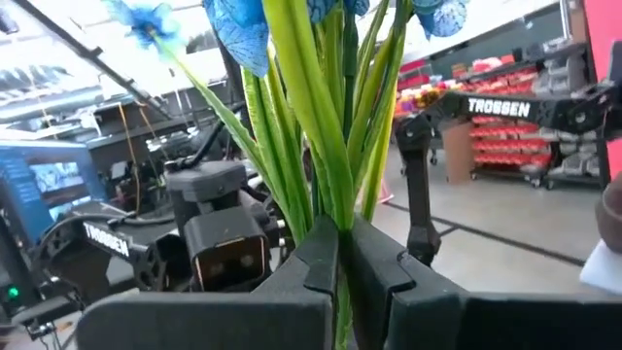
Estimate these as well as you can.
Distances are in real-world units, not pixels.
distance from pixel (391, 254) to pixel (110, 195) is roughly 6.1 feet
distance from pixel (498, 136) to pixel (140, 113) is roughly 15.2 feet
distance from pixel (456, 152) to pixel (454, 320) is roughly 14.3 feet
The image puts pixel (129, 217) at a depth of 1.3 feet.
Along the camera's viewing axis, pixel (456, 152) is 13.1 feet out.
